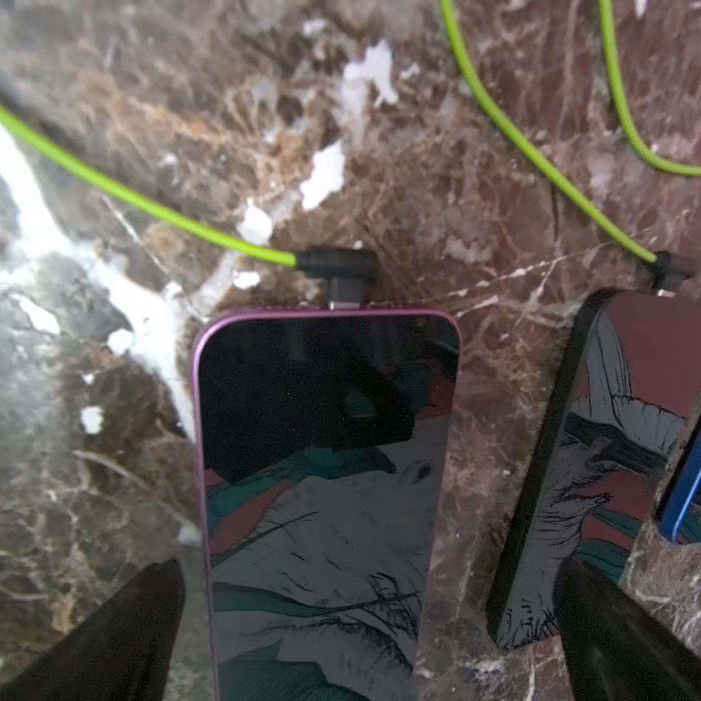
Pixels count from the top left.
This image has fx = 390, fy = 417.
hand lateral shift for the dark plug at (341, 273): Left by 6 mm
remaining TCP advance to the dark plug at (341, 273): 31 mm
